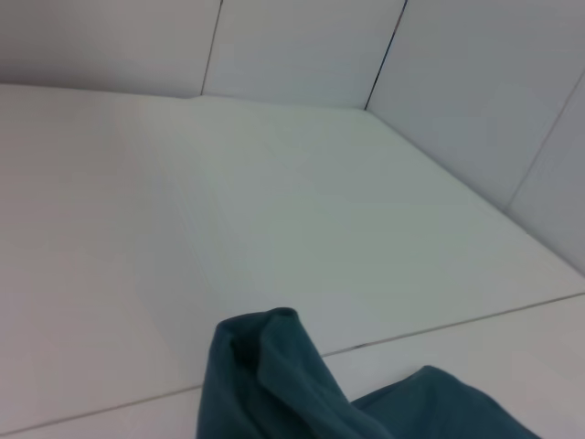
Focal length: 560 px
The spot at (504, 48) sits 93.7 centimeters from the camera.
Weighing the spot at (257, 235) against the spot at (246, 413) for camera distance, the nearer is the spot at (246, 413).
The picture puts the spot at (463, 95) at a depth of 100.7 centimeters.
The spot at (338, 336) appears at a camera distance of 55.8 centimeters.
